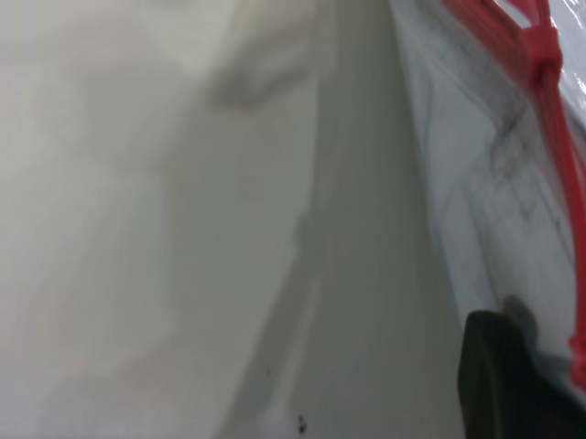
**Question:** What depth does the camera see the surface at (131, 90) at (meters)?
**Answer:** Roughly 0.18 meters.

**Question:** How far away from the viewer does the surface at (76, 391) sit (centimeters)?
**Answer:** Close to 14 centimeters.

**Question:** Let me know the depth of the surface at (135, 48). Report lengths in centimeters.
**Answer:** Close to 19 centimeters.

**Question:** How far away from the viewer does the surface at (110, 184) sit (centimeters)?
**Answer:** About 17 centimeters from the camera.

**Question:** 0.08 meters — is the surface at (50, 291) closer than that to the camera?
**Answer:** No

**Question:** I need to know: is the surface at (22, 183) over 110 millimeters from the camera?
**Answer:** Yes

